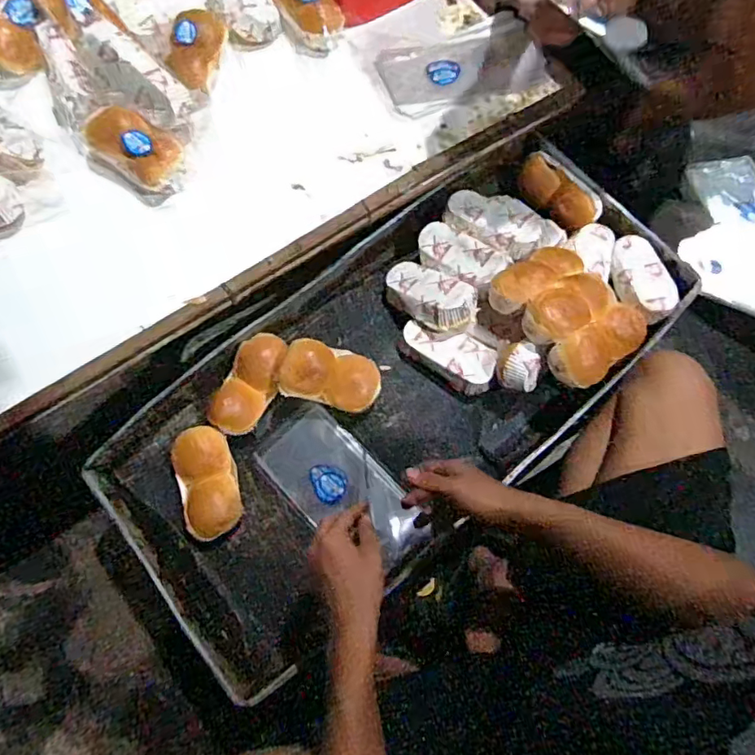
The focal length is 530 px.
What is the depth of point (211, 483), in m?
0.670
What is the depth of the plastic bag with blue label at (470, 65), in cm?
78.7
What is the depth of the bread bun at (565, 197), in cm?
82.3
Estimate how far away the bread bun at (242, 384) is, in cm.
72.5
